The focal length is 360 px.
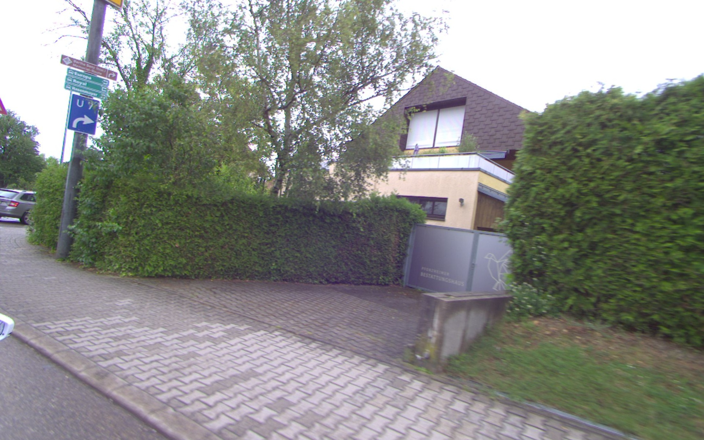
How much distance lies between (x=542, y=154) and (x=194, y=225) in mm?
6269

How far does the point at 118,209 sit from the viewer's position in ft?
22.9

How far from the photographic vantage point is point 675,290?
3753 mm

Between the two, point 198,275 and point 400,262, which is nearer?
point 198,275

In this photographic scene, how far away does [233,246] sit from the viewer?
25.5 ft

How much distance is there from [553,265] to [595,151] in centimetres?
140

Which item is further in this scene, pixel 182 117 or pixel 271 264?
pixel 271 264

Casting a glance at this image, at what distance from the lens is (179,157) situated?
8.49 meters

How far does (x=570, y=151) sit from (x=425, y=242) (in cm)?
611

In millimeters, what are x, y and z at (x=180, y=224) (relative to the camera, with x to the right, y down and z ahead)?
(-3417, -92, 7149)

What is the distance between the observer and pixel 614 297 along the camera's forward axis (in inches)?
169

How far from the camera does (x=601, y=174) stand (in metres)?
4.13

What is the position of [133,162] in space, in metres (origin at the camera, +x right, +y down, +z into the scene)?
(-4.28, -1.25, 7.04)

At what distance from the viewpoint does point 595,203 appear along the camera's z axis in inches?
167

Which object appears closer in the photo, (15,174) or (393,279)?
(393,279)

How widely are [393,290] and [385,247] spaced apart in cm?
112

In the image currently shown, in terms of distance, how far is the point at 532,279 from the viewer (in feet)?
16.4

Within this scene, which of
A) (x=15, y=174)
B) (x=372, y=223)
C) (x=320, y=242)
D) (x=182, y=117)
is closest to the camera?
(x=182, y=117)

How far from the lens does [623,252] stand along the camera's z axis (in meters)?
4.08

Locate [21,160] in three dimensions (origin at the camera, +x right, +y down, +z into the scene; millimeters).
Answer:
(-43351, -8676, 47168)

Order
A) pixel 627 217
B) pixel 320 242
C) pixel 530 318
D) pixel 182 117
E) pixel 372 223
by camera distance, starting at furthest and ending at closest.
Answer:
pixel 372 223 > pixel 320 242 > pixel 182 117 > pixel 530 318 > pixel 627 217

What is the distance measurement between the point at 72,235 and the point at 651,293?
9425 mm

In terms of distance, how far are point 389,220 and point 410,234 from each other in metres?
1.05
